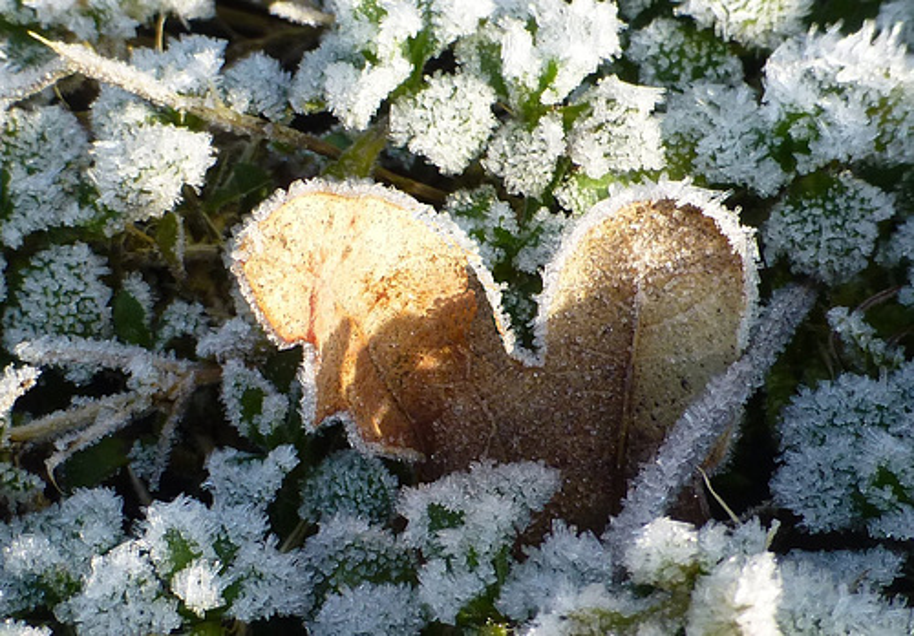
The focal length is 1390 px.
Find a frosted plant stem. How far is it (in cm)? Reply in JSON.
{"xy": [211, 110], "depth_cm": 14.8}
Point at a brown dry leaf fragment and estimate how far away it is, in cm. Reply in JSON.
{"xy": [459, 346], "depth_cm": 13.8}
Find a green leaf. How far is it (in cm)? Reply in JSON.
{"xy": [94, 463], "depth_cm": 14.7}
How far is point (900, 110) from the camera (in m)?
0.138
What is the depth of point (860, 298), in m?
0.146
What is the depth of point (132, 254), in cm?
15.5
